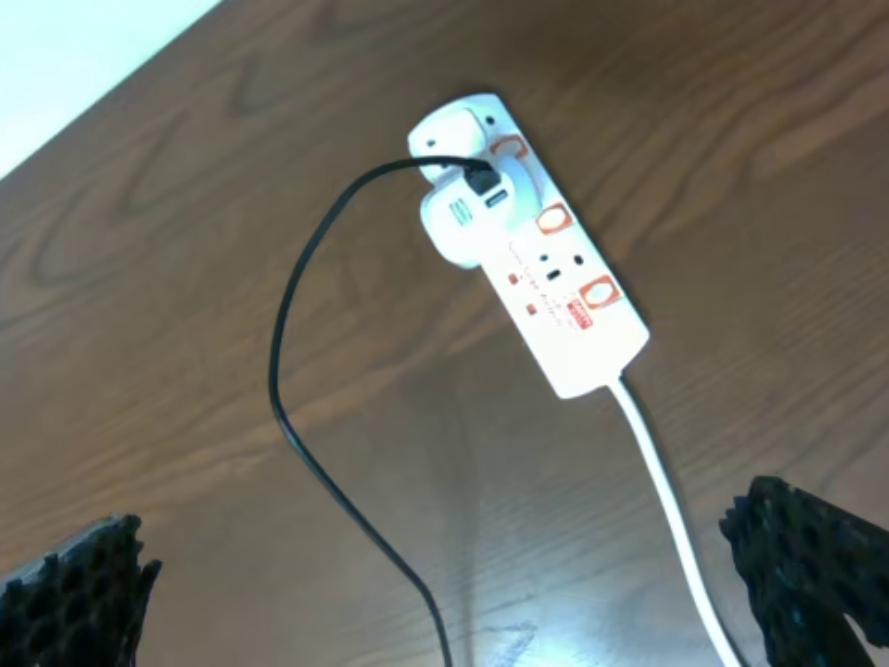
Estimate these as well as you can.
**Could you work out how far sideways the hand must move to line up with the charger at 512,197?**
0.054 meters to the right

**Measure the sideways offset of the socket at 541,251 from the jaws.**
0.076 meters to the right

**Is the gripper going to be short of the socket at 541,251 even after moving 0.15 meters in the direction it points? (Y/N)**
Y

**Along the gripper's forward direction, how far do the fingertips have left to the charger at 512,197?**
0.275 meters

